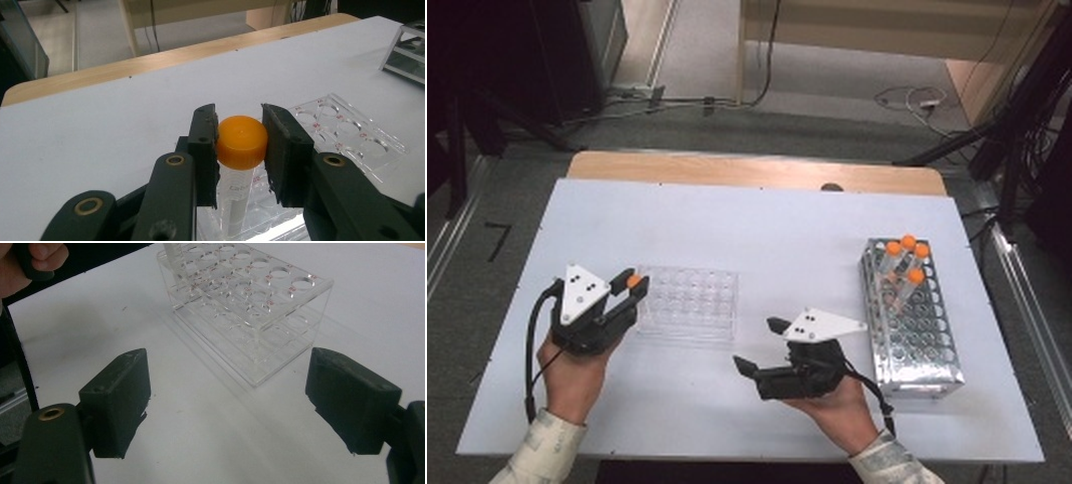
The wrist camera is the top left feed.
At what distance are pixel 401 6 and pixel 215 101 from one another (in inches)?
48.31

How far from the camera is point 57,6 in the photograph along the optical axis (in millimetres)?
3052

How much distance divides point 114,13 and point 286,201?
321.9 centimetres

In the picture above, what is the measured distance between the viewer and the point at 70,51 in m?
2.05

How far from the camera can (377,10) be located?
116.6cm

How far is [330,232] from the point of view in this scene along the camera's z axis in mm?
65

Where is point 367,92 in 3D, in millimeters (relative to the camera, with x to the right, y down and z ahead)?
(226, -41, 338)

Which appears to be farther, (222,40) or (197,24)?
(197,24)

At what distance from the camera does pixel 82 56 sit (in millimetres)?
1970

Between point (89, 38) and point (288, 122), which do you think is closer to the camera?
point (288, 122)

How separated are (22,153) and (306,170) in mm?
316

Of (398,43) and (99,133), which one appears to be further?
(398,43)

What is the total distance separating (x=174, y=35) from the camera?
2.21m

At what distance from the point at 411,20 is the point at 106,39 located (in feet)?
7.41

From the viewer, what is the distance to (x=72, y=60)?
6.283ft

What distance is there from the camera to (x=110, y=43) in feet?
7.10

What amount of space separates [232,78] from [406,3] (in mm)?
1159

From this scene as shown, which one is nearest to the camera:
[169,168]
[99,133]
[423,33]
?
[169,168]

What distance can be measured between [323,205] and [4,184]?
299 millimetres

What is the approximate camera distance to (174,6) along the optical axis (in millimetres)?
1459

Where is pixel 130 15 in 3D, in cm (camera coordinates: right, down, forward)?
(-49.5, -63.3, 141.7)

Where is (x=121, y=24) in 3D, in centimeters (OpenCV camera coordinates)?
(-97.0, -102.8, 251.0)

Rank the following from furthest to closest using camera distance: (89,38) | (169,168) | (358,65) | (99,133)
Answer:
(89,38), (358,65), (99,133), (169,168)
